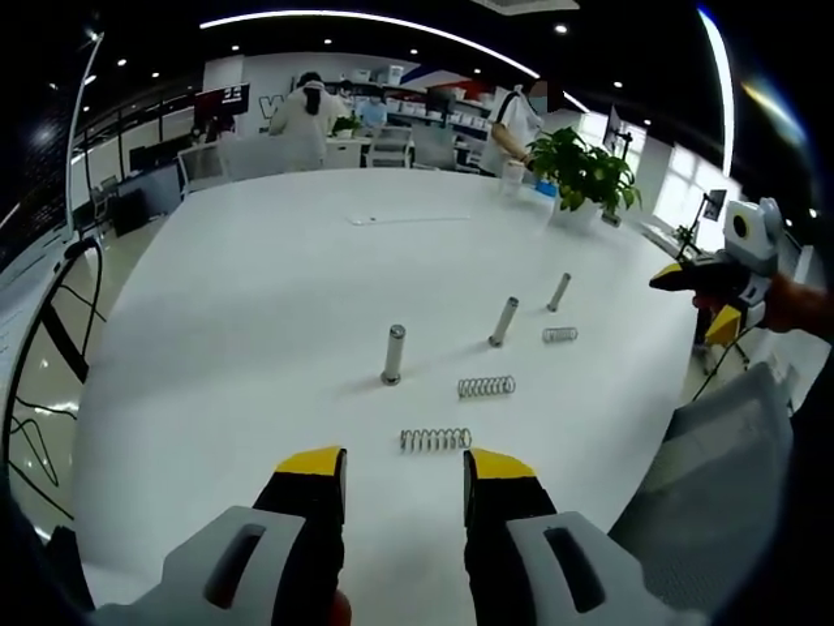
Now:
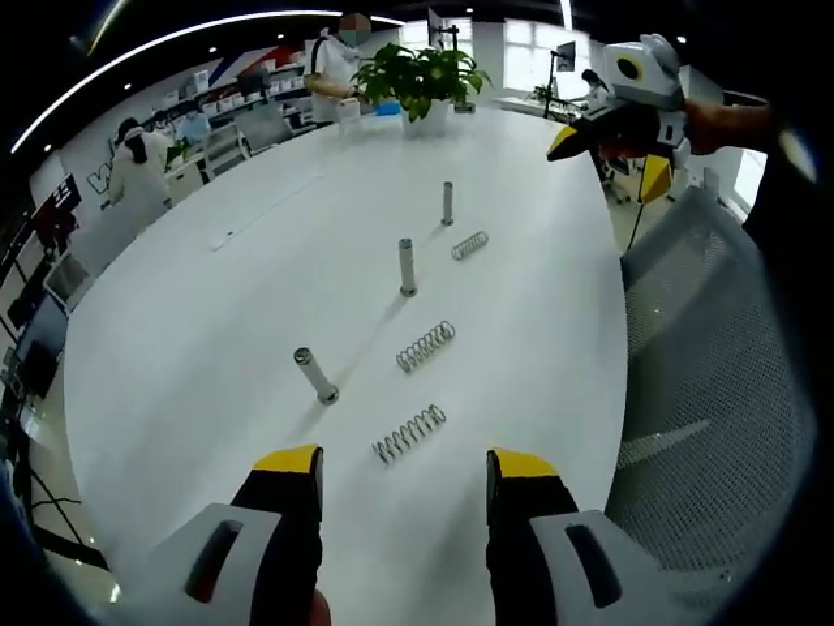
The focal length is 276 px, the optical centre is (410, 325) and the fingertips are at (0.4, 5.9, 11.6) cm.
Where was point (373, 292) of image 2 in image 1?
[463, 330]
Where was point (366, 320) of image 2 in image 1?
[450, 343]
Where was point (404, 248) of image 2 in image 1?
[511, 304]
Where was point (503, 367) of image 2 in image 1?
[536, 435]
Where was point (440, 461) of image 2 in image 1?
[452, 474]
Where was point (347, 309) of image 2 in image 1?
[440, 328]
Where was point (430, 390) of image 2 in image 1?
[471, 419]
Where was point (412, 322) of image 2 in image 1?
[485, 365]
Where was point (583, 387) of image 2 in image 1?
[589, 488]
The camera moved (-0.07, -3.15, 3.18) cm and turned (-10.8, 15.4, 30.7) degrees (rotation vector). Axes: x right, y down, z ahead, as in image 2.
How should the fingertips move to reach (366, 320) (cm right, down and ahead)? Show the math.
Same point in image 1: (450, 343)
Lens distortion: small
Corrected for the turn = (450, 343) rotated by (10.8, -15.4, -30.7) degrees = (368, 289)
Disparity in y = 289 - 320 = -31 px
Pixels from centre = 289 - 325 = -36 px
Depth = (focal length × move down - pixels from centre × move ahead) / disparity = (276 × (-3.15) - (-36) × 3.18) / (-31) = (-869.4 - (-114.48)) / (-31) = -754.92 / (-31) = 24.4 cm
Right of the camera = (x - centre x) × depth / focal length = (366 - 410) × 24.4 / 276 = -3.9 cm
Down from the camera = (y - centre y) × depth / focal length = (320 - 325) × 24.4 / 276 = -0.4 cm
Offset = (right, down, depth) - fingertips = (-3.9, -0.4, 24.4) - (0.4, 5.9, 11.6) = (-4.3, -6.3, 12.8) cm
Is that point where the fingertips would close? no
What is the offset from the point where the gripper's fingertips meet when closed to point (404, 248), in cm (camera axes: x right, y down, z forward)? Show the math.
Same point in image 1: (511, 304)
Lens distortion: too large to triangulate
Depth ≈ 22.1 cm
Right of the camera ≈ -0.4 cm
Down from the camera ≈ -6.3 cm
Offset = (right, down, depth) - fingertips = (-0.4, -6.3, 22.1) - (0.4, 5.9, 11.6) = (-0.8, -12.2, 10.5) cm
Is that point where the fingertips would close? no
